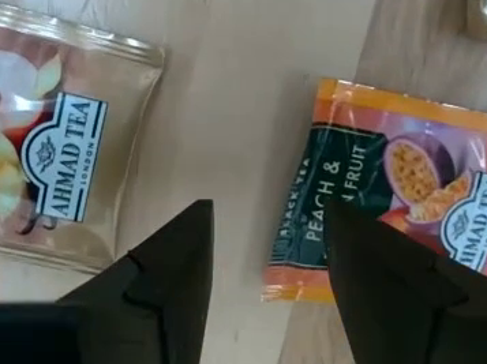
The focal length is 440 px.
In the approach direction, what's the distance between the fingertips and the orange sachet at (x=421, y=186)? Approximately 0.9 in.
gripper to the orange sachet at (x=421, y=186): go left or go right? Right!
